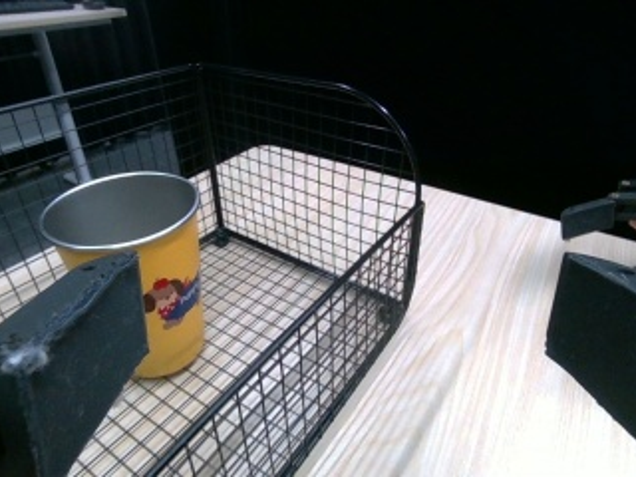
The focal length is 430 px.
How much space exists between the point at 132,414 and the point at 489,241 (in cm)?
34.7

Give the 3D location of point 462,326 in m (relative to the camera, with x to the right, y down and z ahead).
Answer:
(0.110, 0.068, 0.333)

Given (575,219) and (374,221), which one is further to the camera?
(374,221)

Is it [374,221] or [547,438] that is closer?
[547,438]

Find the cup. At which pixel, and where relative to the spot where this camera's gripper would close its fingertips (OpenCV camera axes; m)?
(173, 291), offset (-0.089, 0.022, 0.129)

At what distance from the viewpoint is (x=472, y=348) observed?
0.315 metres

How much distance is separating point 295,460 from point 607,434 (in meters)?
0.186

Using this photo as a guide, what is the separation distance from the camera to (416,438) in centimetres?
25.6

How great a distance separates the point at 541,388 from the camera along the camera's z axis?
28.6 centimetres

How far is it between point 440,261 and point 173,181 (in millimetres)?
251

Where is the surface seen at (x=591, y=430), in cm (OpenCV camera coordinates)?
(16.4, 11.5, 26.1)

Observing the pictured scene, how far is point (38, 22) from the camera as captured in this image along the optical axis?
52.70 inches

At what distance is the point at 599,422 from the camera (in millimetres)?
265

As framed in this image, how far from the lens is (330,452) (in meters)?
0.249

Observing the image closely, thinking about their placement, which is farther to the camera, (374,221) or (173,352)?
(374,221)

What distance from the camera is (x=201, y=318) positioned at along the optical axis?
0.287 m

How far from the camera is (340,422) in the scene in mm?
264

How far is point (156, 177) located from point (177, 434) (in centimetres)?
15.8

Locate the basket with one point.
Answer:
(364, 128)
